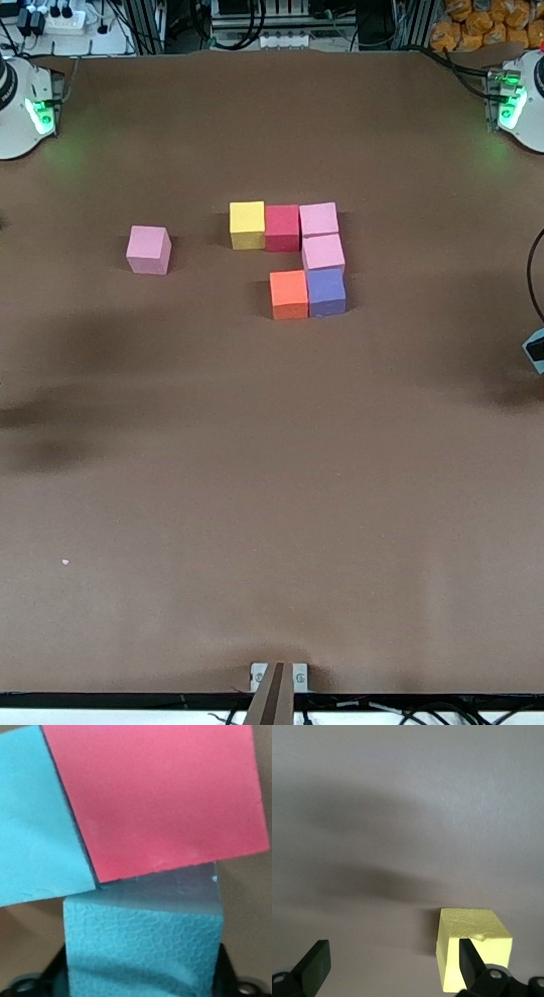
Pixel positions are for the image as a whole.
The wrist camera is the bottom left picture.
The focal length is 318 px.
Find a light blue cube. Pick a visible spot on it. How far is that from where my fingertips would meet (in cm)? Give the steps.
Where the fingertips would meet: pixel (144, 966), depth: about 16.4 cm
Light blue cube: pixel (141, 962), depth: about 12.3 cm
Ahead = object depth - fingertip depth = 12.3 - 16.4 = -4.1 cm
Right of the fingertips: about 0.1 cm
Down from the fingertips: about -1.7 cm
Straight-line distance = sqrt(ahead^2 + right^2 + down^2) = sqrt((-4.1)^2 + 0.1^2 + (-1.7)^2) = 4.4 cm
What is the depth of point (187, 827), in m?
0.104
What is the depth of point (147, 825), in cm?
10.5
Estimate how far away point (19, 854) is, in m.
0.112
